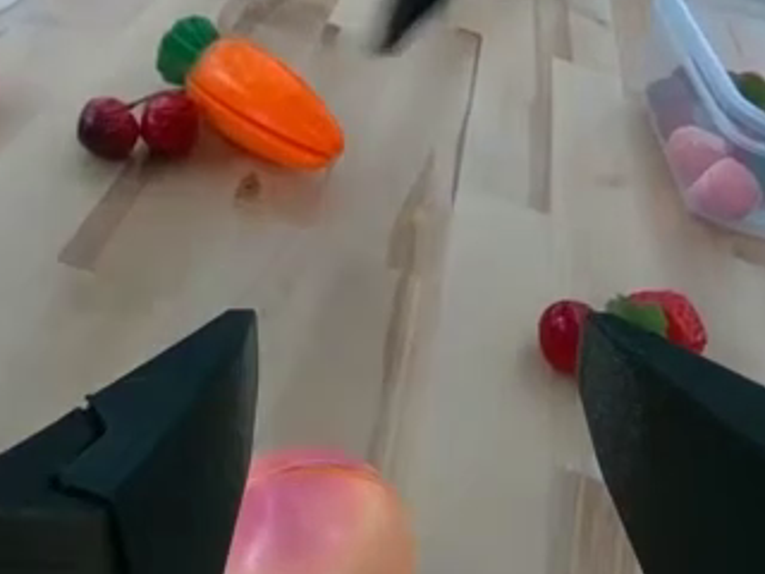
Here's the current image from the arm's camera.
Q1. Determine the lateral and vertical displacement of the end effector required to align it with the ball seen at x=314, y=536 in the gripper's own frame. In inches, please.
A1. 0.8 to the left; 3.2 down

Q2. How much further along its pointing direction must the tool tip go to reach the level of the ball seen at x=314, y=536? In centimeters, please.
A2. 5.1

